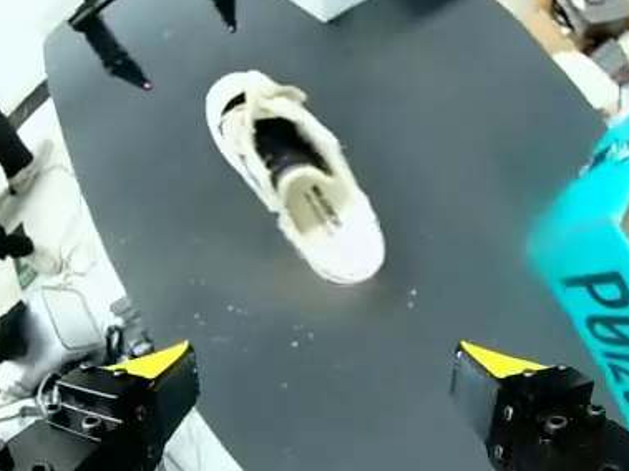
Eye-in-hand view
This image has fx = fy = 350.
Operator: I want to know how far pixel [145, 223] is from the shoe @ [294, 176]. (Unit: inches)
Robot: 7.9 inches
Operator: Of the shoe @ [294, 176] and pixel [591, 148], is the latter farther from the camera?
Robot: yes
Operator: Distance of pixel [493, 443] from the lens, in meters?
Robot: 0.072 meters
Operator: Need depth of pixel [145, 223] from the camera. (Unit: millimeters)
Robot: 374 millimeters
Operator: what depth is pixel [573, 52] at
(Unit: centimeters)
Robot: 108.4 centimeters
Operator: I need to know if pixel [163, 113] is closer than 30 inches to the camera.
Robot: yes
